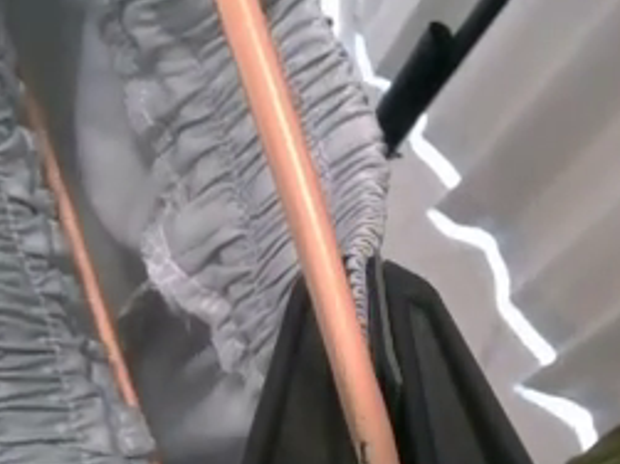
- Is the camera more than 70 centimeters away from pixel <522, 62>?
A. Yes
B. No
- A.
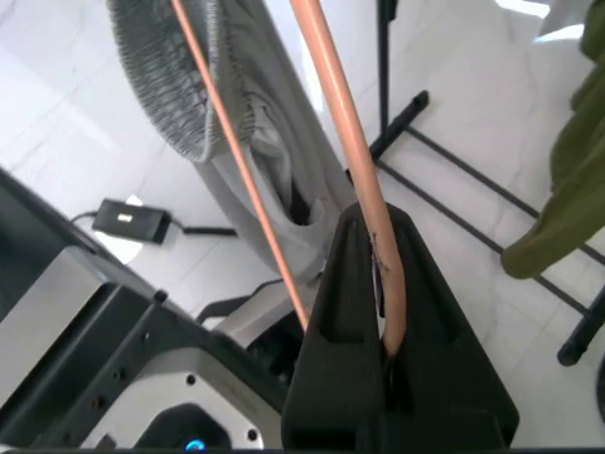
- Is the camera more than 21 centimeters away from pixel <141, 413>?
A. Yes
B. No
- A.
